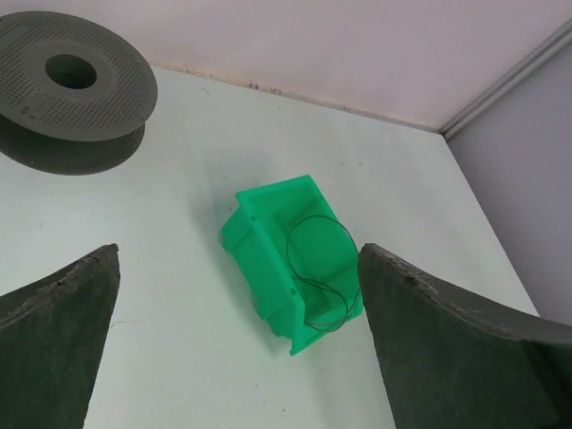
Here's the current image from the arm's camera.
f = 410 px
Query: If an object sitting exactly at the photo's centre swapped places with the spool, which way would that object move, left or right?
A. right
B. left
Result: B
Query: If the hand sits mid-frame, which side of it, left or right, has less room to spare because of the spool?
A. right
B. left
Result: B
